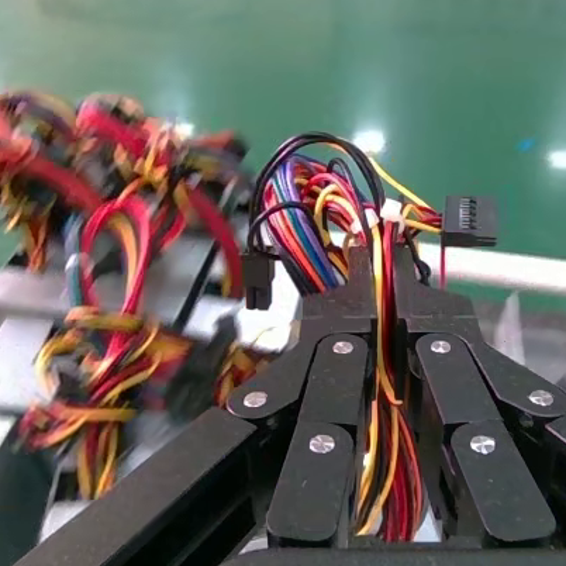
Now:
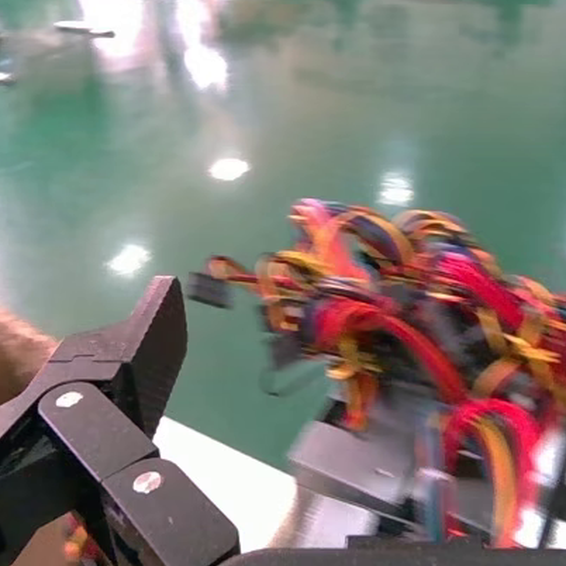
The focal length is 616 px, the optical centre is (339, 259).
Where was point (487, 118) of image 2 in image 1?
[250, 39]
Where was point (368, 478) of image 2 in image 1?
[44, 299]
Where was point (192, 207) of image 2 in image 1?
out of view
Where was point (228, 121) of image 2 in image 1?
out of view
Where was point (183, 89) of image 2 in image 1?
out of view
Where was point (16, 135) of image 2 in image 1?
out of view
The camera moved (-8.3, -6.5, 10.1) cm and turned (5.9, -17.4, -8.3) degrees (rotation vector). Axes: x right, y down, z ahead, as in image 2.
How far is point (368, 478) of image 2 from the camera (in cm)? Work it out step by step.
In image 1: (44, 299)
Lens distortion: small
With the camera's turn undone = (44, 299) rotated by (-5.9, 17.4, 8.3) degrees = (242, 330)
Parallax in y = 330 - 478 = -148 px
Pixels from centre = 330 - 259 = 71 px
Depth = (focal length · move down - pixels from centre · move ahead) / parallax = (616 · (-6.5) - 71 · 10.1) / (-148) = (-4004 - 717.1) / (-148) = -4721.1 / (-148) = 31.9 cm
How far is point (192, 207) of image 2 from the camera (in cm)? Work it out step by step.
In image 1: out of view, so can't triangulate
Depth by eye ≈ 236.9 cm
